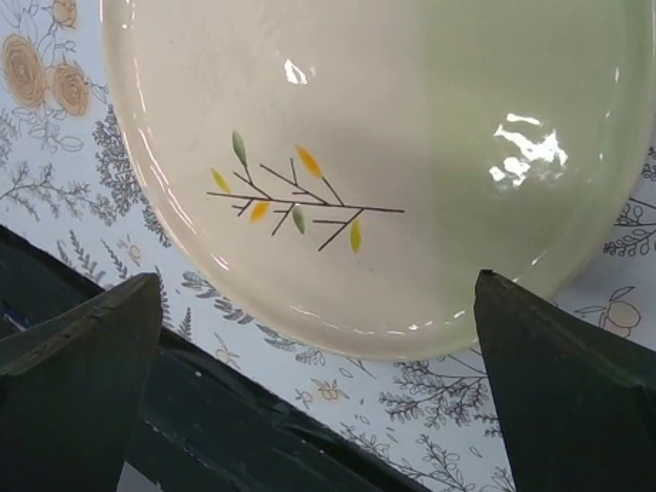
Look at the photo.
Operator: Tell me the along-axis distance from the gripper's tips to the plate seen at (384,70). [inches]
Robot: 2.9 in.
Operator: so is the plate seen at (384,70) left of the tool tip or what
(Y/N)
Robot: N.
